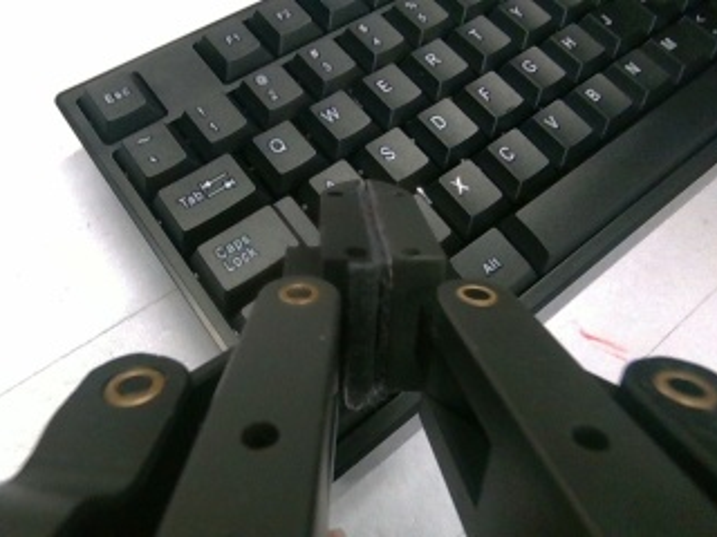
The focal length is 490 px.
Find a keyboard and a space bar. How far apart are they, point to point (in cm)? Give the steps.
Keyboard: at (543, 110), depth ~ 14.0 cm
Space bar: at (563, 218), depth ~ 12.7 cm
Offset in the image plane ~ 3.3 cm
Depth offset = 14.0 - 12.7 = 1.3 cm
Straight-line distance = sqrt(offset in the image plane**2 + depth offset**2) = sqrt(3.3**2 + 1.3**2) = 3.5 cm
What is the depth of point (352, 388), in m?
0.083
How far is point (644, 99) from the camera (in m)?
0.146
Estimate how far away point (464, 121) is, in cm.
13.6
